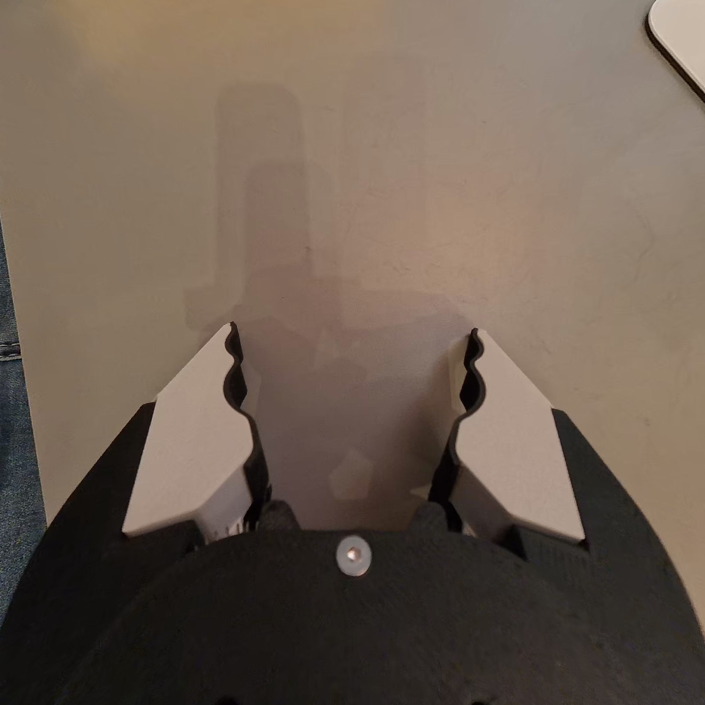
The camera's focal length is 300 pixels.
Range to the spot at (512, 425)?
Options: 1.7 centimetres | 0.8 centimetres | 3.7 centimetres | 7.9 centimetres
7.9 centimetres
If I'm looking through this camera, how far away is the spot at (477, 208)?
Options: 10.4 centimetres | 16.4 centimetres
16.4 centimetres
Is it the spot at (69, 343) or the spot at (595, 35) that's closer to the camera?
Options: the spot at (595, 35) | the spot at (69, 343)
the spot at (69, 343)
The spot at (419, 414) or the spot at (702, 51): which one is farther away from the camera?
Options: the spot at (702, 51) | the spot at (419, 414)
the spot at (702, 51)
How far from the camera would you say the spot at (477, 299) is?
Options: 63.4 centimetres | 31.1 centimetres | 15.2 centimetres | 129.4 centimetres
15.2 centimetres
Can you estimate how far the spot at (512, 425) is from the spot at (477, 299)?
Options: 8.9 centimetres | 4.3 centimetres | 2.0 centimetres
8.9 centimetres
From the spot at (419, 414), how far is the spot at (595, 35)?
Options: 15.8 centimetres | 27.0 centimetres
27.0 centimetres
